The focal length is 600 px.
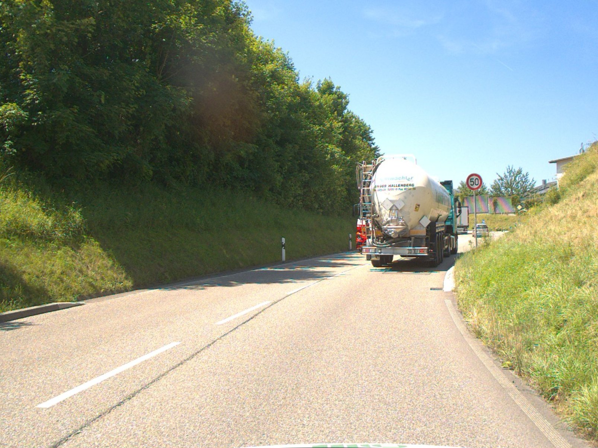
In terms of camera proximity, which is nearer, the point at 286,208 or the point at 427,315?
the point at 427,315

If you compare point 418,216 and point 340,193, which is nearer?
point 418,216

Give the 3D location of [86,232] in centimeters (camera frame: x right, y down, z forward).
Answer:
(-575, 22, 1666)

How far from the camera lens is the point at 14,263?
42.1 ft

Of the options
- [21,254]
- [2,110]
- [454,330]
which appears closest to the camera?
[454,330]

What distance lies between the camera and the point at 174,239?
21037 mm

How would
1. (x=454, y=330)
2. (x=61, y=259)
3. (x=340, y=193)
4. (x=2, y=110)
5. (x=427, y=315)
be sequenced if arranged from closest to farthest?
(x=454, y=330)
(x=427, y=315)
(x=61, y=259)
(x=2, y=110)
(x=340, y=193)

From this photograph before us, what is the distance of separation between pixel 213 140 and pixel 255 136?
4868 millimetres

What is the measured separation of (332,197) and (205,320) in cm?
3694

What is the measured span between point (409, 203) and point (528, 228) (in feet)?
13.6

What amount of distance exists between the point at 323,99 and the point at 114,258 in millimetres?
33627

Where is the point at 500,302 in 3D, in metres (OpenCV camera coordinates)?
(3.10, 1.15, 9.17)

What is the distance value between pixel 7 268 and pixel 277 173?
84.4ft

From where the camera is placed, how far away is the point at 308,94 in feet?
142

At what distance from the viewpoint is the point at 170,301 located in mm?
12631

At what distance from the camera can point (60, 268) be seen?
1403 cm

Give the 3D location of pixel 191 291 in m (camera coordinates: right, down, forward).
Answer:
(-2.56, 1.53, 14.46)

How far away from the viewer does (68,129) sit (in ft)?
54.7

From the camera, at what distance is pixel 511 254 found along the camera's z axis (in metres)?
12.6

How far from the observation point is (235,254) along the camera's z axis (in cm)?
2437

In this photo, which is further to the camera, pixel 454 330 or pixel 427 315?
pixel 427 315

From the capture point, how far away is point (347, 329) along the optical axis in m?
9.06

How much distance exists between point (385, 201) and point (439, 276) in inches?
127
